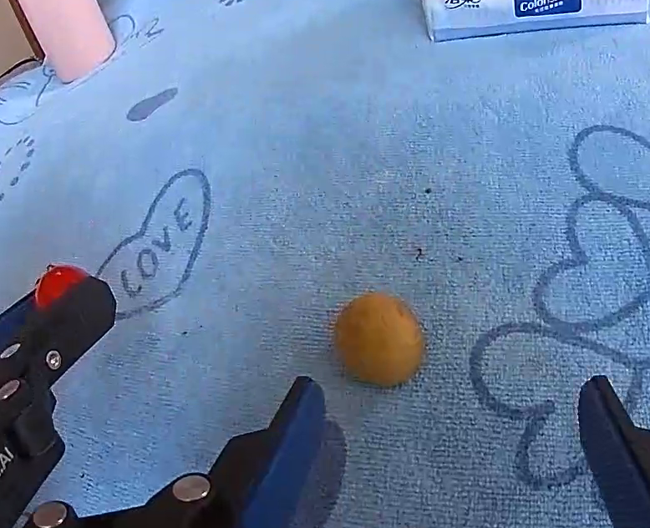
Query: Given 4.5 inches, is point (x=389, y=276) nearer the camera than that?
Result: No.
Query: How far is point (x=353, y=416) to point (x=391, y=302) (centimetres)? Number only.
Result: 3.7
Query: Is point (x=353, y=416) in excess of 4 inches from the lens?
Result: Yes.
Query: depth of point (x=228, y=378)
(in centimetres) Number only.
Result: 17.3
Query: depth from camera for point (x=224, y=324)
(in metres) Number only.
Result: 0.187
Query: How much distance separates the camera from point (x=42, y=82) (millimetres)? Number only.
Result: 417
